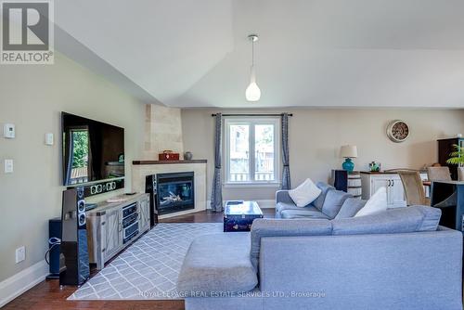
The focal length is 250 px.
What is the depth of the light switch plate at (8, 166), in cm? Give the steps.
Endpoints: (8, 159), (8, 173)
Real span: about 12.8 cm
Apparent span = 173 - 159 = 14 px
Distance from the camera = focal length * real span / apparent span = 250 * 12.8 / 14 = 228.6 cm
